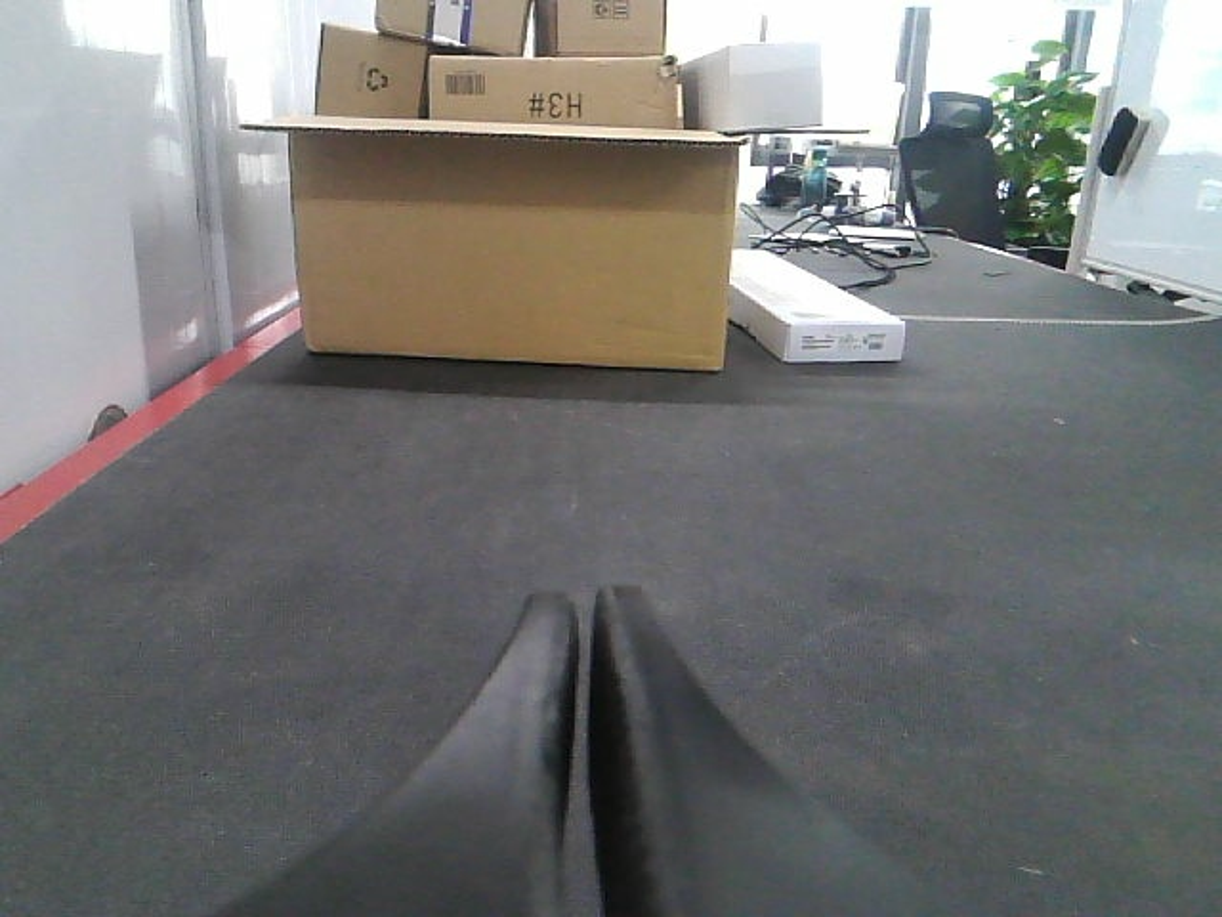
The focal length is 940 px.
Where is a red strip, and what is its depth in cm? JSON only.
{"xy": [65, 478], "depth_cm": 66.9}
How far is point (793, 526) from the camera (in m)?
0.63
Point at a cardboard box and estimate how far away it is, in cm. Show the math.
Position in the image: (531, 90)
Endpoints: (430, 93), (678, 93)
Span in the image = 678 - 430 = 248 px
Physical span: about 24.6 cm
Depth = focal length * physical span / span in the image = 940 * 24.6 / 248 = 93.2 cm
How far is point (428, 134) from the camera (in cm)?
87.5
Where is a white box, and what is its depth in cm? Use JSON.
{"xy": [745, 86], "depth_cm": 84.6}
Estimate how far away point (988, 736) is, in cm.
39.1
